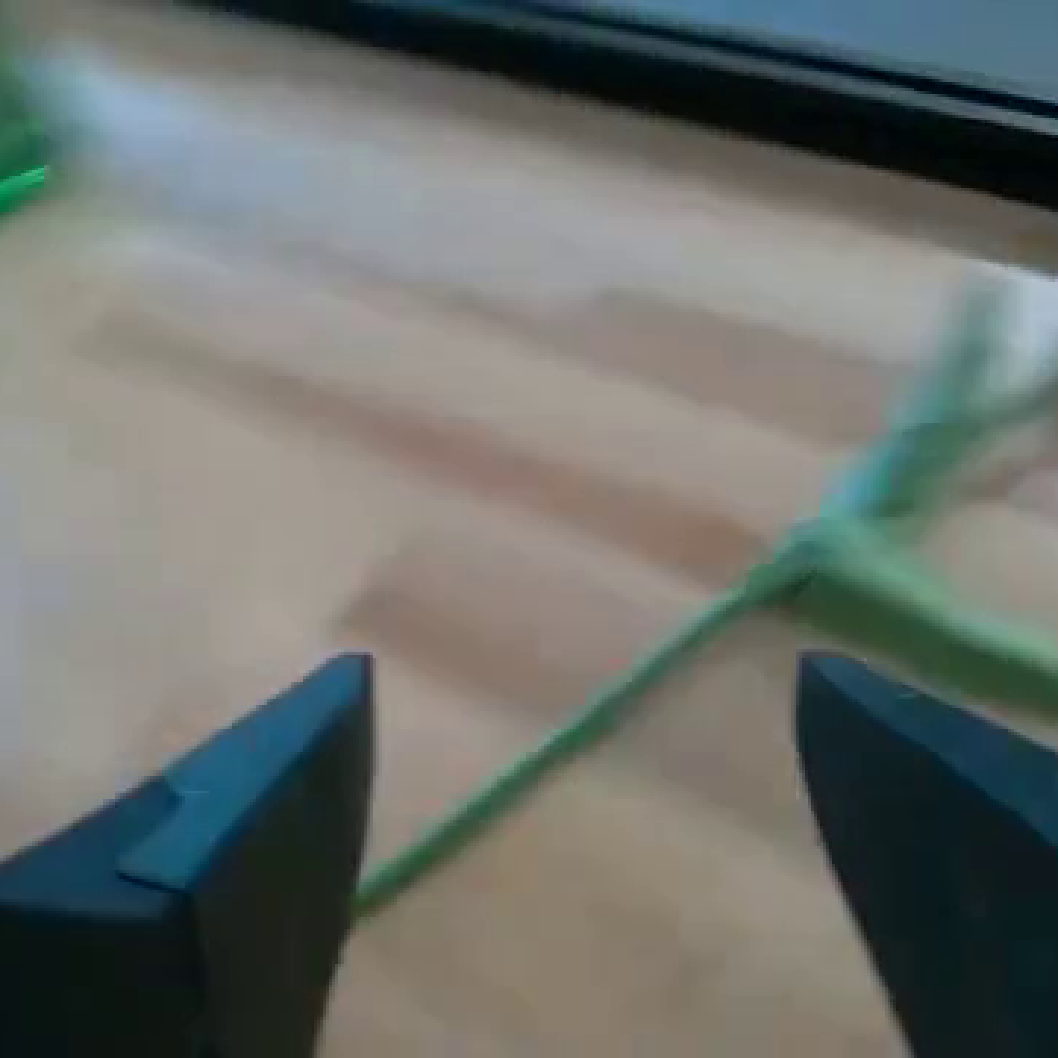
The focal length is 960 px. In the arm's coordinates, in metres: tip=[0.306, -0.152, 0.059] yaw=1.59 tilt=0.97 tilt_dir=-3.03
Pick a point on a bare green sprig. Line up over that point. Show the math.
Bare green sprig: at (577, 721)
Spot straight below the gripper: (617, 866)
Error right in the picture ≈ -0.006 m
Error up in the picture ≈ 0.027 m
Picture right, in the arm's axes = (cos(yaw), sin(yaw)) = (cos(1.59), sin(1.59)) = (-0.019, 1.000)
Picture up, in the arm's axes = (-sin(yaw), cos(yaw)) = (-1.000, -0.019)
Move = error right * picture right + error up * picture up = -0.006 * (-0.019, 1.000) + 0.027 * (-1.000, -0.019) = (-0.027, -0.007) m
Target = tip + move = (0.306, -0.152) + (-0.027, -0.007) = (0.279, -0.159) m
Length of the move = sqrt((-0.027)^2 + (-0.007)^2) = 0.028 m
Lined up before moving (within 0.02 m)? 0.028 >= 0.02, so no
